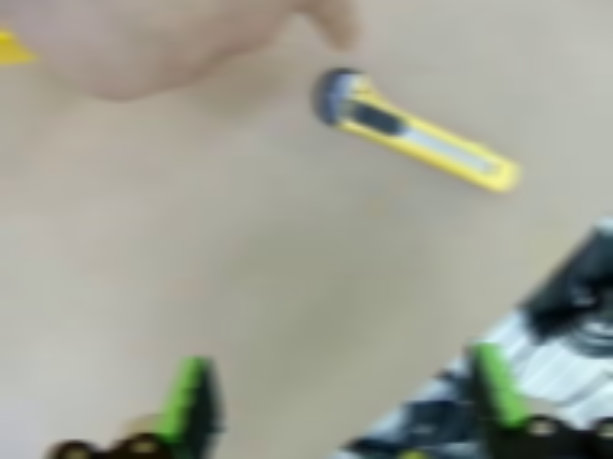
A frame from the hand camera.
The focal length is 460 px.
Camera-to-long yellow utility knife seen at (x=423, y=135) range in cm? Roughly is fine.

approximately 29 centimeters

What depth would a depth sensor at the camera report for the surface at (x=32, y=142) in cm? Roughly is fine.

approximately 29 centimeters

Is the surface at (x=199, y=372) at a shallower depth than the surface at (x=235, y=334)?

yes

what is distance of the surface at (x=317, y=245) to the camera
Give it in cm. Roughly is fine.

approximately 31 centimeters

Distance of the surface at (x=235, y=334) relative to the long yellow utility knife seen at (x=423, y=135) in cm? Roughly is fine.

approximately 19 centimeters

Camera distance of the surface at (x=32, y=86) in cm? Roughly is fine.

approximately 28 centimeters

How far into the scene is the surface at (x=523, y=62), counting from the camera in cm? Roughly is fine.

approximately 28 centimeters

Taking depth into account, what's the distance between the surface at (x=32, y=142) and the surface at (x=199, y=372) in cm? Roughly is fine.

approximately 26 centimeters

